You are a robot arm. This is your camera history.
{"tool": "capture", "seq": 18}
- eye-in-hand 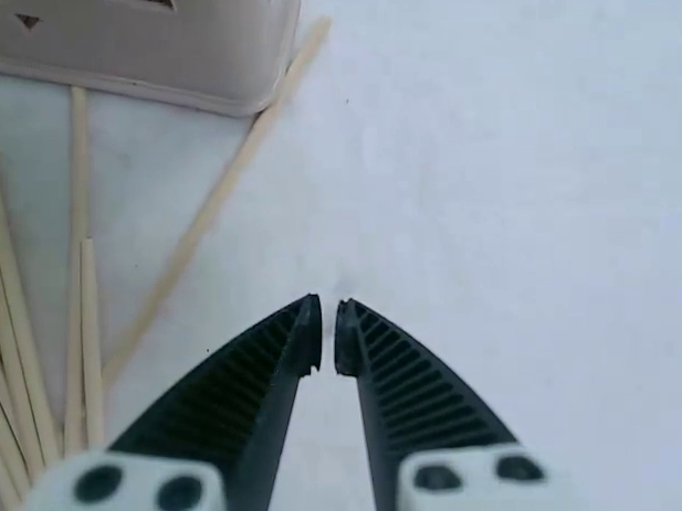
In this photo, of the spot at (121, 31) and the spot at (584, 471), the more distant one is the spot at (584, 471).
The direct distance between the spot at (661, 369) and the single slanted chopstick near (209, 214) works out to 7.9 inches.
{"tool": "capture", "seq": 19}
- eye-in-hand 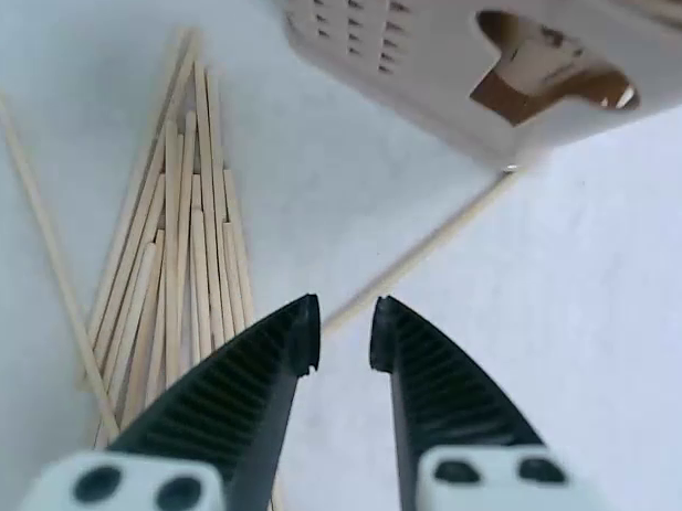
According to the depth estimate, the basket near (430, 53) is 6.7 inches from the camera.
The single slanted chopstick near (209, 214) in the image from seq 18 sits 8.2 inches from the camera.
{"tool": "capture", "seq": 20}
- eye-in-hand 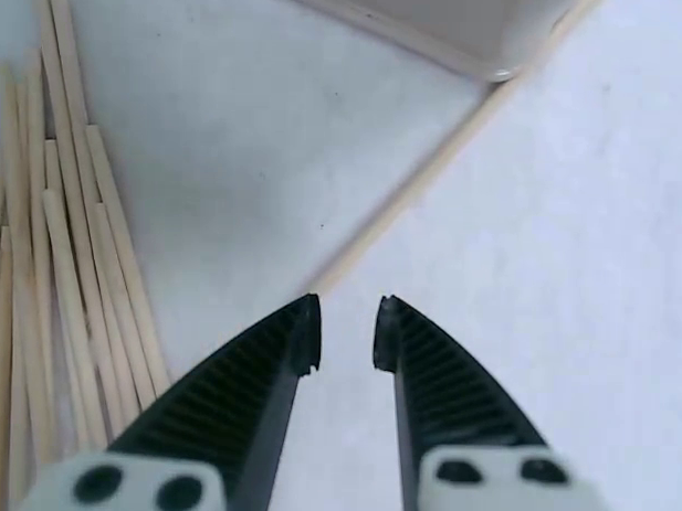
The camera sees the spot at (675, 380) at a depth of 7.1 inches.
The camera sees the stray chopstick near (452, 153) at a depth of 7.0 inches.
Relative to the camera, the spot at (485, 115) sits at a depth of 7.0 inches.
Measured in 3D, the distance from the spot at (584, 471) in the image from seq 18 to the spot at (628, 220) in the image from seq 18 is 4.2 inches.
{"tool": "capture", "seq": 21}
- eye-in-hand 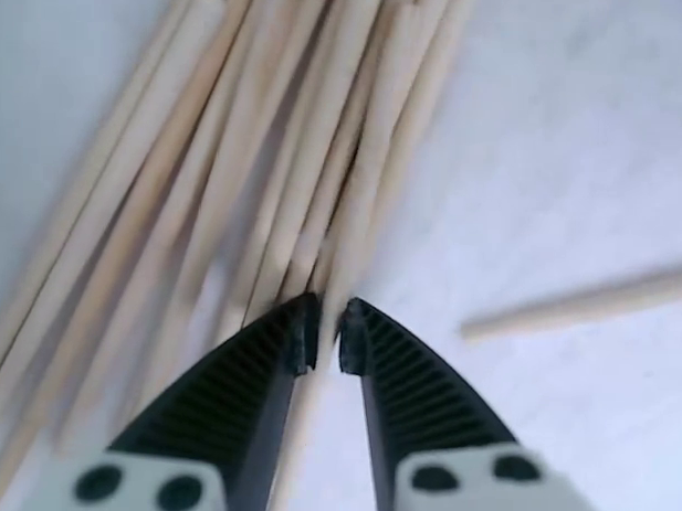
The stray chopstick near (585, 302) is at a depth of 4.4 inches.
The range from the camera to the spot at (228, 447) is 3.4 inches.
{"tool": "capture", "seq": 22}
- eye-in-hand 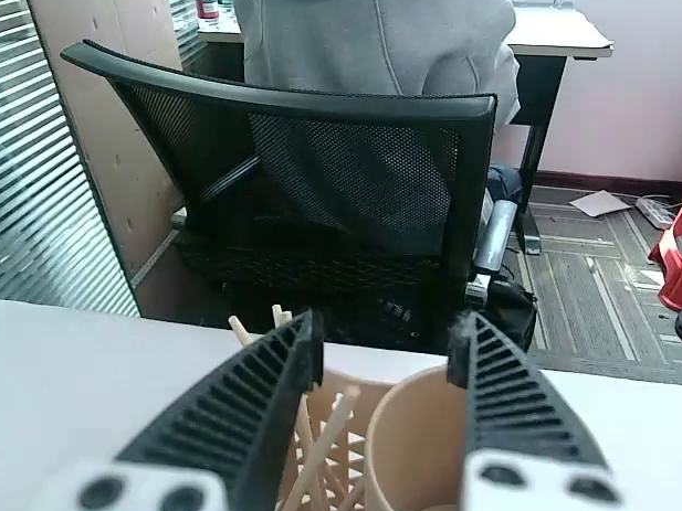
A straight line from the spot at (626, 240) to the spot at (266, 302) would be 61.1 inches long.
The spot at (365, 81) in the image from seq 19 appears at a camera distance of 9.7 inches.
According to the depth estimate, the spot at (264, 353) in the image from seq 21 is 4.1 inches from the camera.
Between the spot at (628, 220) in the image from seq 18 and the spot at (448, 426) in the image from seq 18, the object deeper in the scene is the spot at (628, 220) in the image from seq 18.
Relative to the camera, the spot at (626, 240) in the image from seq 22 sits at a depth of 72.1 inches.
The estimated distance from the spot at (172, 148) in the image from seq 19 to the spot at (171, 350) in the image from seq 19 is 4.0 inches.
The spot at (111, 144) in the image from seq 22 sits 43.9 inches from the camera.
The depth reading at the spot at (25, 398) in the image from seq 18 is 7.6 inches.
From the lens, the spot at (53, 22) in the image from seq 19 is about 10.0 inches away.
